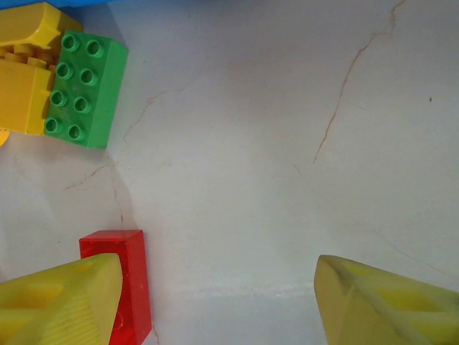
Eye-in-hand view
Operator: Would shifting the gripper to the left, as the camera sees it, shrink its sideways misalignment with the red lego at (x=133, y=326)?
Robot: yes
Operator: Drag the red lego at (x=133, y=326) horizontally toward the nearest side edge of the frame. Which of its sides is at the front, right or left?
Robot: left
